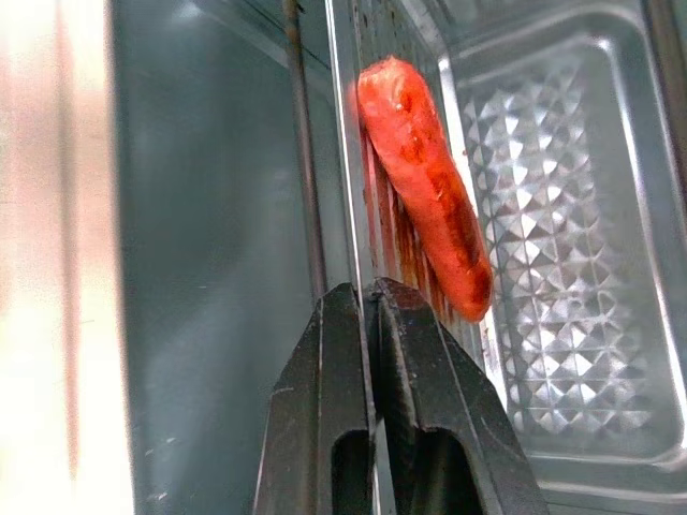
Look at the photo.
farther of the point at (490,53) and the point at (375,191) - the point at (490,53)
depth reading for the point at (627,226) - 193 millimeters
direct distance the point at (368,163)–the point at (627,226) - 148 millimeters
